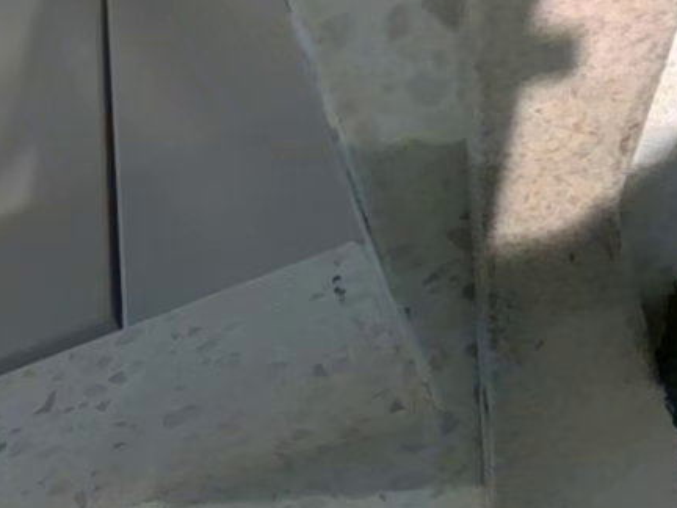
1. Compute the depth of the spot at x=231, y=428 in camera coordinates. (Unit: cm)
It's about 14.0 cm away.
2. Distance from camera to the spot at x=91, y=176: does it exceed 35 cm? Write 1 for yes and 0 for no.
0
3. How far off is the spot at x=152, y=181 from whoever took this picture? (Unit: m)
Around 0.249 m.
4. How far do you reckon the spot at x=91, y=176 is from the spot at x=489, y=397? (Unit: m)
0.160 m
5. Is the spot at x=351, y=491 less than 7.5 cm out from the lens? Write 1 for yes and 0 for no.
0
